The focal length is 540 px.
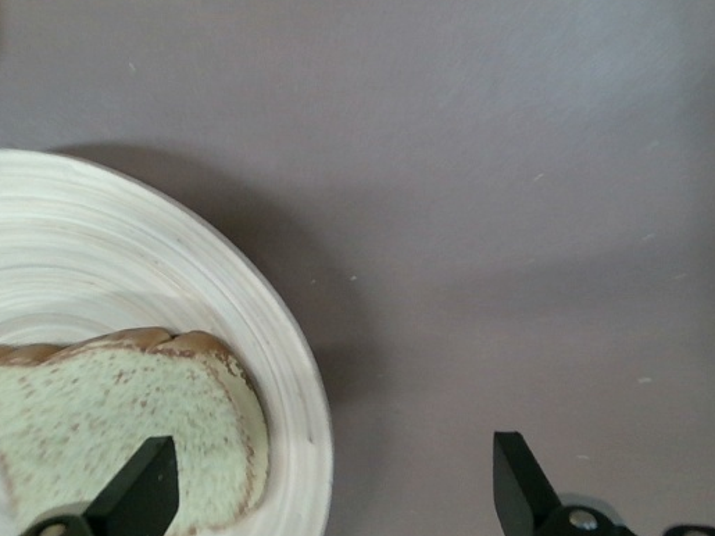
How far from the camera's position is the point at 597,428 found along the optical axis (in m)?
0.295

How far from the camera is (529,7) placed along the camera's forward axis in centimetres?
24.8

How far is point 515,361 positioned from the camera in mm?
288

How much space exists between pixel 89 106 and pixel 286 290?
0.135 m

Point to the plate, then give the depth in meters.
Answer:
[61, 232], 0.252 meters

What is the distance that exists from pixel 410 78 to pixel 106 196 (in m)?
0.150

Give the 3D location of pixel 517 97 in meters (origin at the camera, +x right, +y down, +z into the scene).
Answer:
(0.078, -0.083, 0.257)

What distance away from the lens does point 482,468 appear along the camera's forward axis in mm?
303

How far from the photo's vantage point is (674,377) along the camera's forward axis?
0.940 feet

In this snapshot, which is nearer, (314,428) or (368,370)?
(314,428)

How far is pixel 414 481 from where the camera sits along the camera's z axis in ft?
1.007

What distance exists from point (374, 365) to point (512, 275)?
0.289 ft

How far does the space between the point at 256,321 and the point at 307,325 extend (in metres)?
0.045

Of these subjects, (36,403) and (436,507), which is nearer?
(36,403)

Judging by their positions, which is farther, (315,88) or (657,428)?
(657,428)

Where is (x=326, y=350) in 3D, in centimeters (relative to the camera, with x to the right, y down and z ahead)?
(-1.6, 4.4, 29.2)

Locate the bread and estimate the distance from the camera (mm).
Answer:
(103, 425), 266 mm

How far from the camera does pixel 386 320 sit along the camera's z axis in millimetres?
286

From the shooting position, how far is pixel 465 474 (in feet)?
0.998
